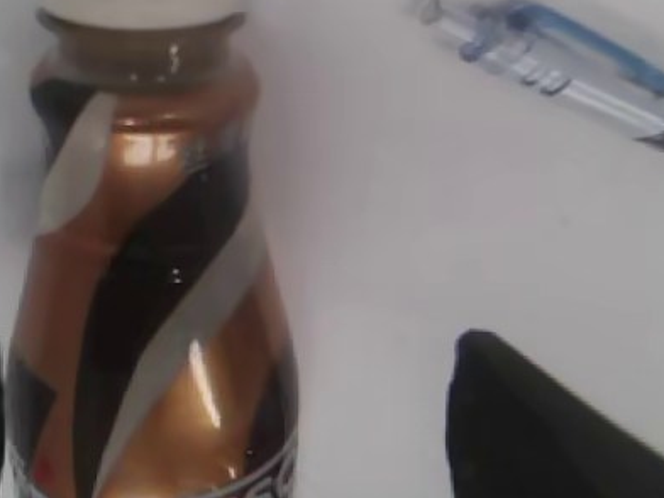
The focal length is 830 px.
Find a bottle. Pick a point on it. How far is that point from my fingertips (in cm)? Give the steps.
Where the fingertips would meet: pixel (228, 393), depth ~ 12.0 cm
Bottle: pixel (153, 395), depth ~ 13.6 cm
Ahead = object depth - fingertip depth = 13.6 - 12.0 = 1.6 cm
Right of the fingertips ~ -1.2 cm
Down from the fingertips ~ 0.4 cm
Straight-line distance = sqrt(ahead**2 + right**2 + down**2) = sqrt(1.6**2 + (-1.2)**2 + 0.4**2) = 2.0 cm
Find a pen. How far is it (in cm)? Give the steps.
Position in the image: (522, 41)
Opposite edges: (581, 114), (615, 42)
Size in the image = sqrt((615 - 581)**2 + (114 - 42)**2) = 80 px
Physical size ~ 1.5 cm
Depth = focal length * physical size / size in the image = 830 * 1.5 / 80 = 15.6 cm
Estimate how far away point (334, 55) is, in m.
0.166
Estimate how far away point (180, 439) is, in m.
0.138
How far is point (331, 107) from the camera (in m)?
0.171
